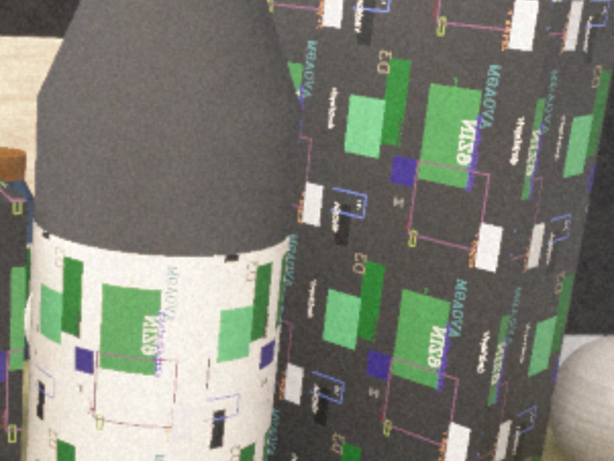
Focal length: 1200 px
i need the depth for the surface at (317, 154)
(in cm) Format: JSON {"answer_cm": 50.7}
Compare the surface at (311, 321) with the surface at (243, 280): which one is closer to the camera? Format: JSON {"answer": "surface at (243, 280)"}
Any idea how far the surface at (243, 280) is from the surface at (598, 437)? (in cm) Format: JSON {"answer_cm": 27.1}
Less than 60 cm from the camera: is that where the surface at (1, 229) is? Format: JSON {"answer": true}
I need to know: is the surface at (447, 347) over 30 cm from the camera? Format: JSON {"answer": true}
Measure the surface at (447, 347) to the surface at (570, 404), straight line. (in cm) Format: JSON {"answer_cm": 10.1}
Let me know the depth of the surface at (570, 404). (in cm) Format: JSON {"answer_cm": 55.6}
